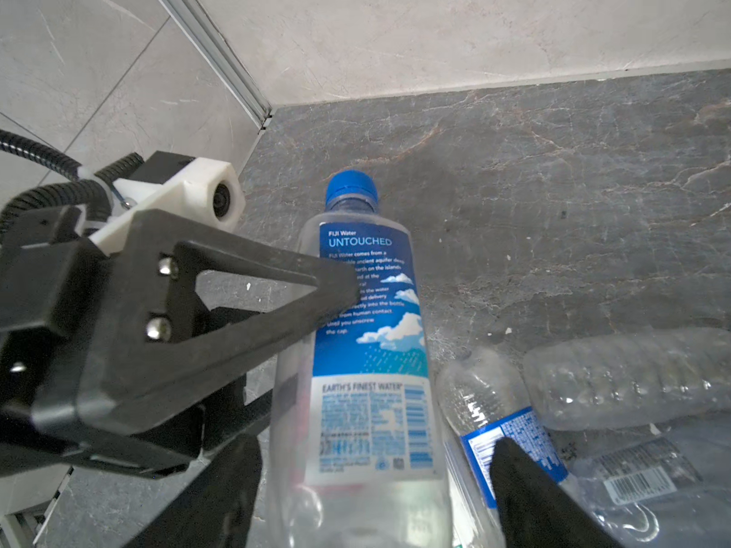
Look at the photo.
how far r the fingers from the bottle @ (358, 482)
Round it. 0.01 m.
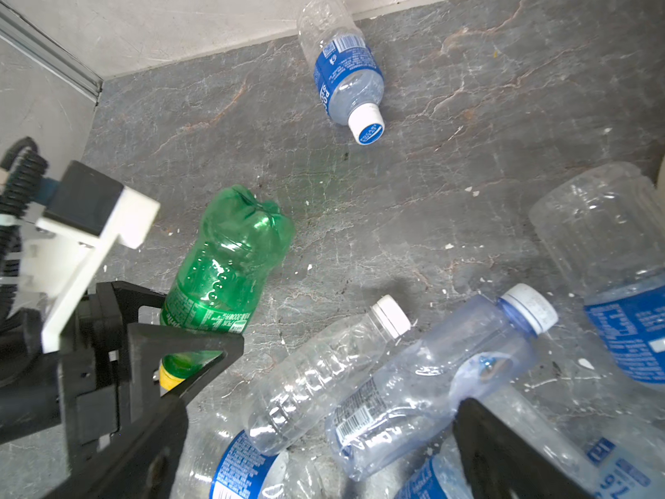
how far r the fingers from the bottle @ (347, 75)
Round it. 0.26 m.
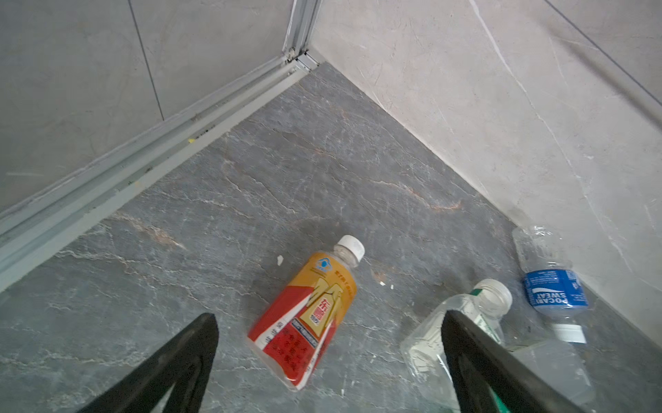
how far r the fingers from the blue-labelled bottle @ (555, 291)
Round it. 0.42 m.
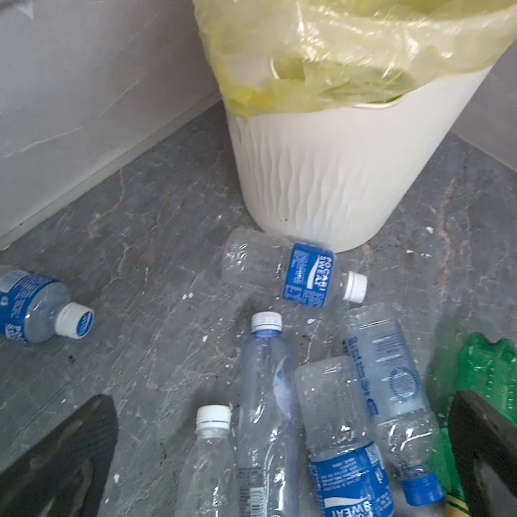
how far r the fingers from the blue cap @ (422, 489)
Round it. 0.29 m.
